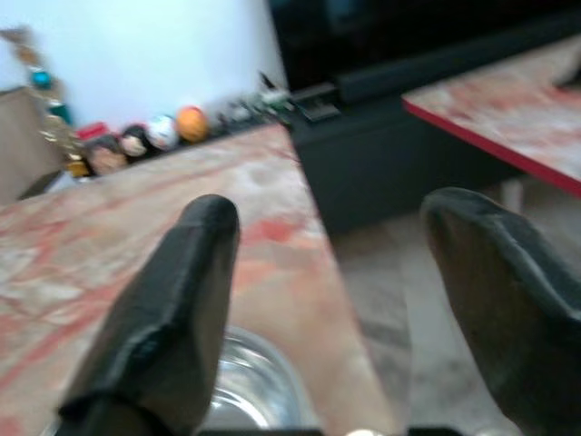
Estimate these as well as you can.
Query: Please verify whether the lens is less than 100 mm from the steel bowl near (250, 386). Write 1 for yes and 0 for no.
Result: 0
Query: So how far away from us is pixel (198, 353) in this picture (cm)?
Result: 6.4 cm
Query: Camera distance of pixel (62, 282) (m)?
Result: 0.421 m
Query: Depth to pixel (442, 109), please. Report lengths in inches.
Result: 21.9 in
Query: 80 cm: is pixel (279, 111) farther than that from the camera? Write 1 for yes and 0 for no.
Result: 1
